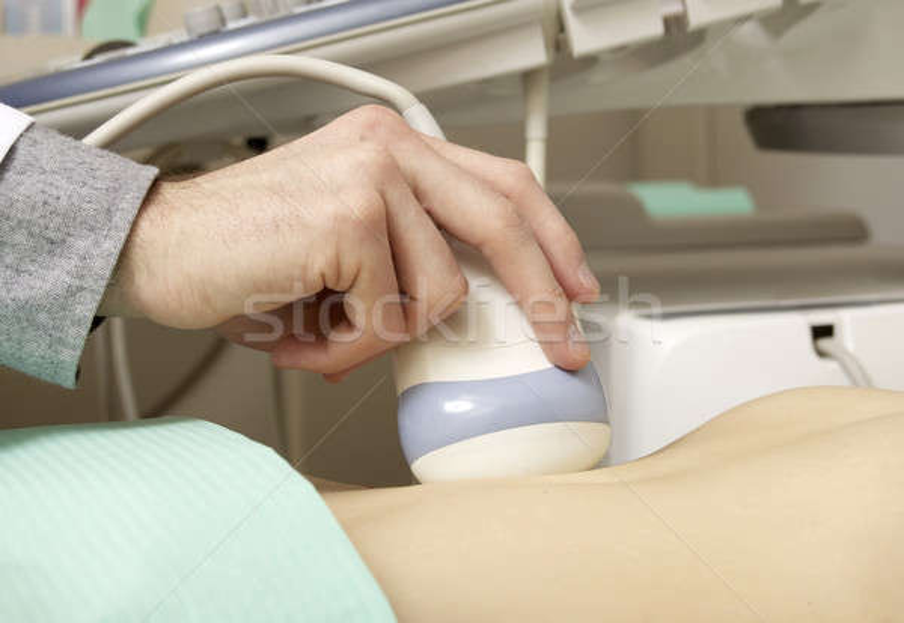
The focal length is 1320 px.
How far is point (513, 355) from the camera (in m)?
0.436
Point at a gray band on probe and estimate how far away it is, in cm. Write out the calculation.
Position in the image: (496, 407)
Edges: (400, 422), (603, 390)
Size in the image = sqrt((603 - 400)^2 + (422 - 390)^2) = 206 px
Actual size: about 6.7 cm
Depth = focal length * actual size / size in the image = 1320 * 6.7 / 206 = 42.9 cm
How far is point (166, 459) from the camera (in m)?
0.370
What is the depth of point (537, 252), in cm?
44.0
